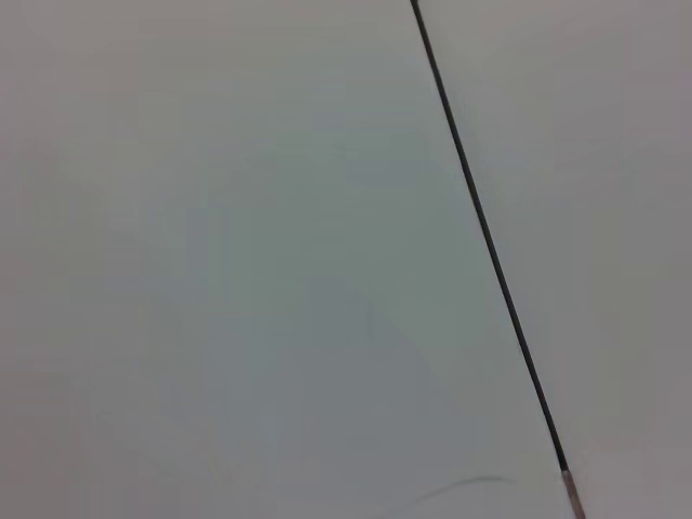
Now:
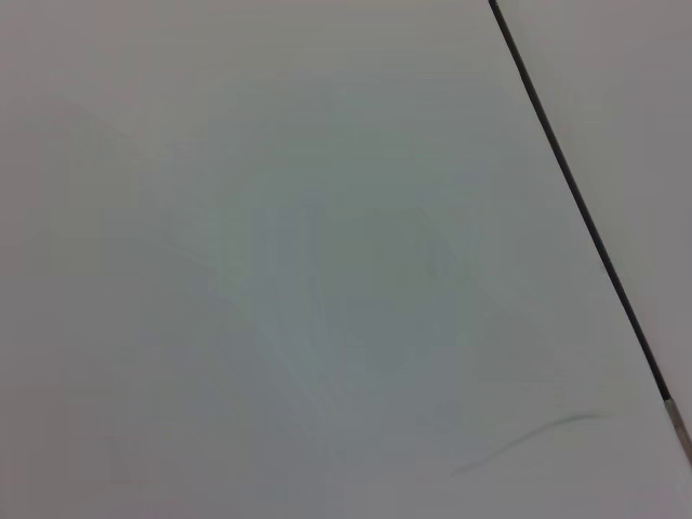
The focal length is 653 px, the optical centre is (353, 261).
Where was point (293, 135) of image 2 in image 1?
[255, 194]
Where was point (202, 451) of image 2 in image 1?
[139, 475]
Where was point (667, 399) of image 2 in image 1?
[564, 470]
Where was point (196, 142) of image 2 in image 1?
[164, 188]
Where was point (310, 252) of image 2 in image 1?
[260, 302]
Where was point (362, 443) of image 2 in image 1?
[289, 483]
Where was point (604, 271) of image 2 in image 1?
[519, 349]
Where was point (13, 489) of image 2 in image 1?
out of view
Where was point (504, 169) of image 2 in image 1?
[440, 248]
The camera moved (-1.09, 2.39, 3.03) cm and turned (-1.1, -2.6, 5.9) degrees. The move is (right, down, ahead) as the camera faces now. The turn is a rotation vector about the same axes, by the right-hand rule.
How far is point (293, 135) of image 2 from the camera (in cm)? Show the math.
Match in image 1: (255, 194)
Lens distortion: small
With the camera's turn undone = (255, 194) rotated by (1.1, 2.6, -5.9) degrees = (278, 191)
Shift in y = 191 − 135 = 56 px
Pixels from centre = 191 − 261 = -70 px
Depth = (focal length × move down − pixels from centre × move ahead) / shift = (653 × 2.39 − (-70) × 3.03) / 56 = (1560.67 − (-212.1)) / 56 = 1772.77 / 56 = 31.7 cm
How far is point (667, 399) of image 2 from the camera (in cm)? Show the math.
Match in image 1: (564, 470)
Lens distortion: small
With the camera's turn undone = (564, 470) rotated by (1.1, 2.6, -5.9) degrees = (616, 435)
Shift in x = 616 − 667 = -51 px
Pixels from centre = 616 − 353 = 263 px
Depth = (focal length × move right − pixels from centre × move ahead) / shift = (653 × (-1.09) − 263 × 3.03) / (-51) = (-711.77 − 796.89) / (-51) = -1508.66 / (-51) = 29.6 cm
